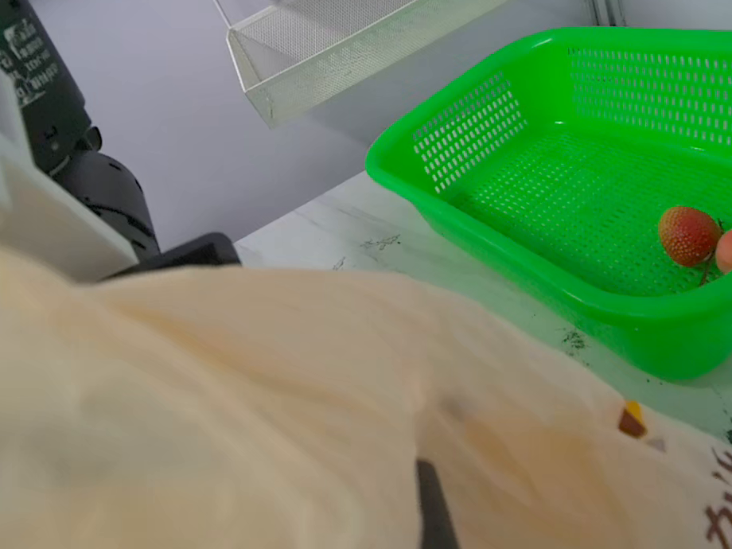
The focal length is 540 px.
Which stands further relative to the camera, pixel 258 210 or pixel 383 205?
pixel 258 210

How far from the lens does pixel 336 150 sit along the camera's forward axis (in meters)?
0.752

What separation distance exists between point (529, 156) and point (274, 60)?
1.055ft

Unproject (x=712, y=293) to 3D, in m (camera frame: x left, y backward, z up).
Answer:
(-0.165, -0.251, -0.008)

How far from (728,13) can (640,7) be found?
0.151m

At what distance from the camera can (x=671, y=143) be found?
0.466 m

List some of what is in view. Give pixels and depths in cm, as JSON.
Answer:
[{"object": "strawberry", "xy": [687, 236], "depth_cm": 36.0}]

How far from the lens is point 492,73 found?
21.75 inches

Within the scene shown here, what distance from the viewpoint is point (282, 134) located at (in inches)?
28.60

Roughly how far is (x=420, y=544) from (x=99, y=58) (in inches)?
27.83

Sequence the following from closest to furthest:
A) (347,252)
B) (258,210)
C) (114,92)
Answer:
(347,252) < (114,92) < (258,210)

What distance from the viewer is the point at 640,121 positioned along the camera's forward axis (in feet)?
1.599

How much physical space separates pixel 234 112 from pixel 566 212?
1.468 ft

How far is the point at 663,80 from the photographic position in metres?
0.444

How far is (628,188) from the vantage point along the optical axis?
18.14 inches

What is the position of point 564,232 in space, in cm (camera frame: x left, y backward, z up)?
(-17.5, -46.1, 3.6)

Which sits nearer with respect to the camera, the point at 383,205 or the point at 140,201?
the point at 140,201

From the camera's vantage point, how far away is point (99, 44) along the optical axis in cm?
62.7
